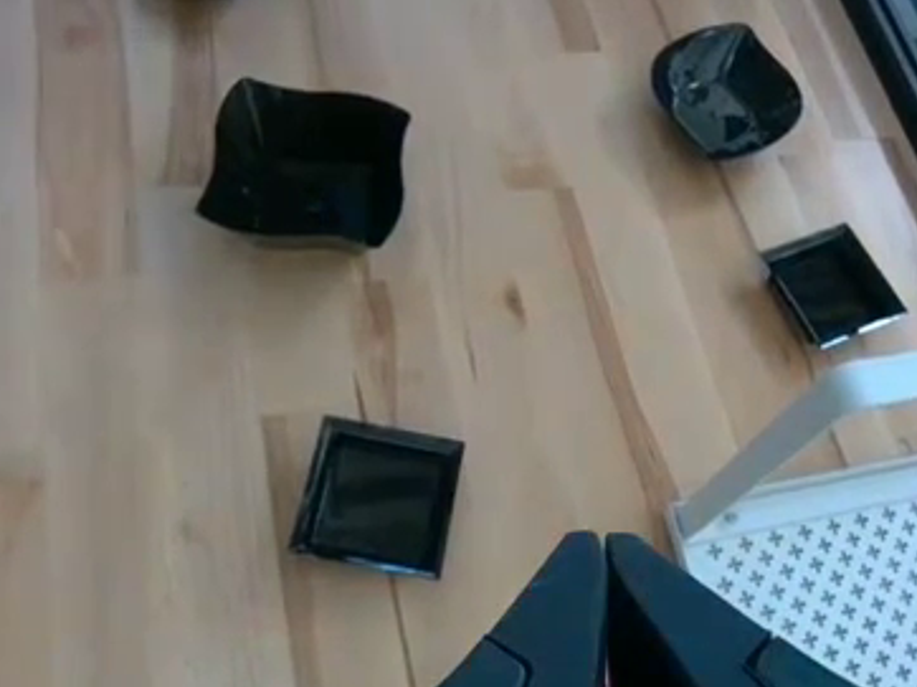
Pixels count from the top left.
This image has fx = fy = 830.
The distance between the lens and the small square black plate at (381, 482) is 14 inches.
